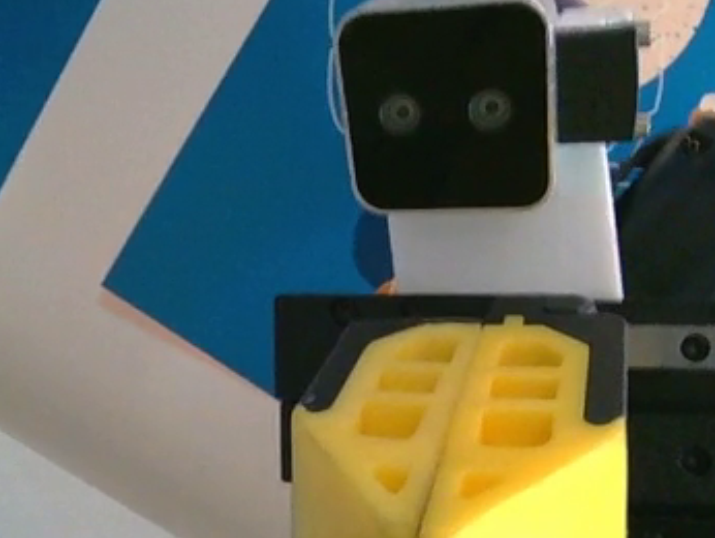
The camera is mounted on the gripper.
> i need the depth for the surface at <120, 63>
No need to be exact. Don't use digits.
Sixty-six centimetres.
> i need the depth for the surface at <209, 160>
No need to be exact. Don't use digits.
Sixty-seven centimetres.
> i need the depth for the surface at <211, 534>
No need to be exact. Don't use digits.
Seventy-five centimetres.
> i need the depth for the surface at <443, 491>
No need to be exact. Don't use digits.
Ten centimetres.
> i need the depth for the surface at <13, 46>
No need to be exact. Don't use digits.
Sixty-seven centimetres.
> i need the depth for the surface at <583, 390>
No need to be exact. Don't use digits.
Twelve centimetres.
